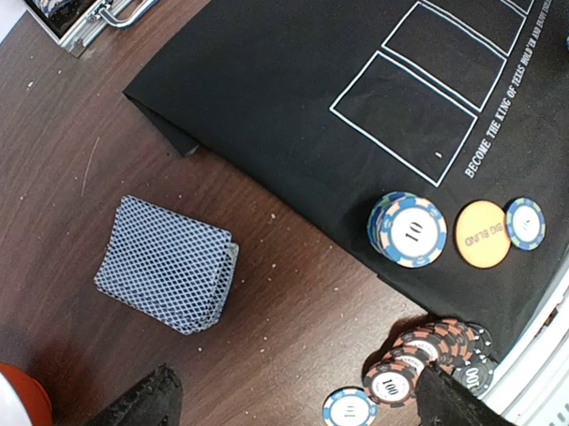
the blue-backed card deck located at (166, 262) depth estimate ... 7.9 inches.
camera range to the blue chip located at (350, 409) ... 7.7 inches.
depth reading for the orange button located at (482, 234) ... 7.7 inches.
